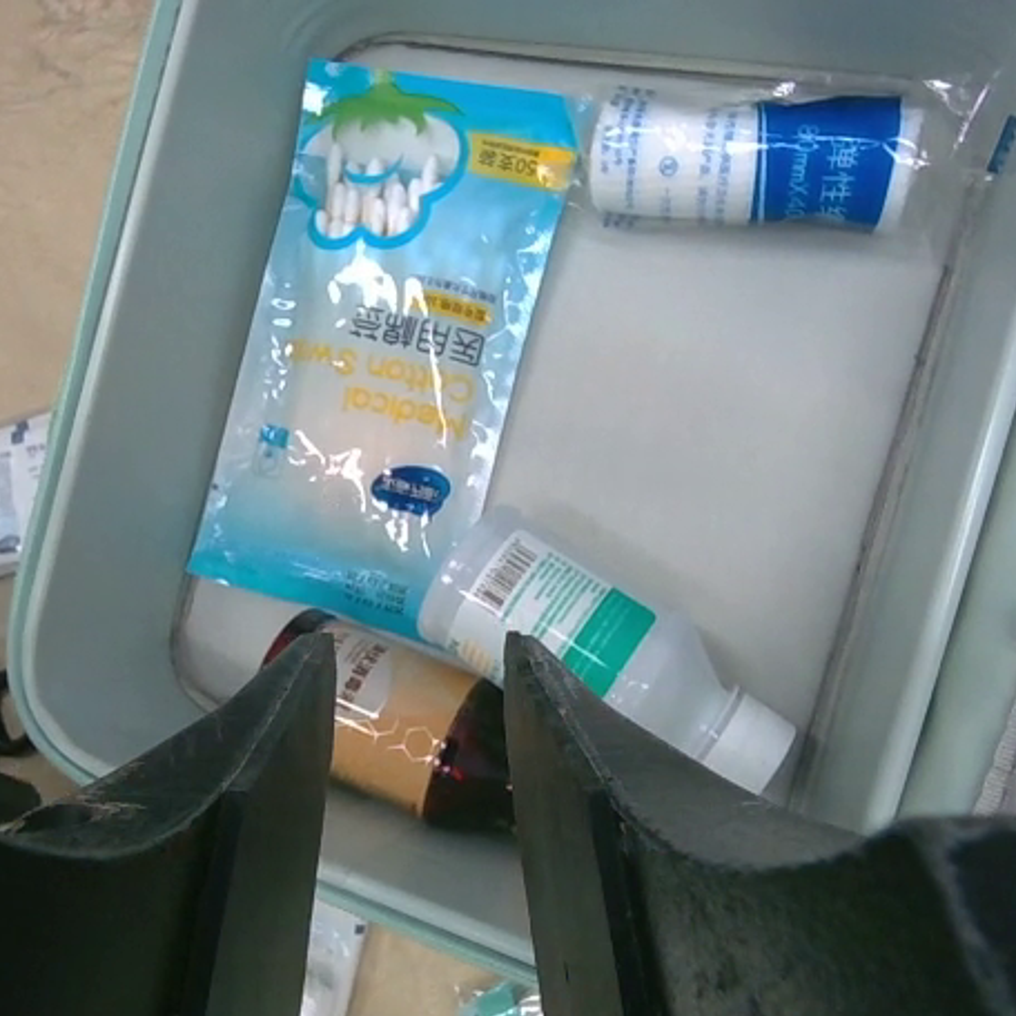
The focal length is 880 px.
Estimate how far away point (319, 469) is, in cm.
28.4
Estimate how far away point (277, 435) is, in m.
0.289
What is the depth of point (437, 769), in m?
0.236
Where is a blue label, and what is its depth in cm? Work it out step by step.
Location: (829, 161)
Endpoints: (762, 157), (894, 164)
Size in pixels = √((894 − 762)² + (164 − 157)²) = 132 px
True size ≈ 3.2 cm
Depth = focal length × true size / size in pixels = 880 × 3.2 / 132 = 21.3 cm
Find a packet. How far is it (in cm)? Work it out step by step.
Location: (428, 190)
Endpoints: (257, 311), (515, 373)
Size in pixels = √((515 − 257)² + (373 − 311)²) = 265 px
True size ≈ 8.8 cm
Depth = focal length × true size / size in pixels = 880 × 8.8 / 265 = 29.2 cm
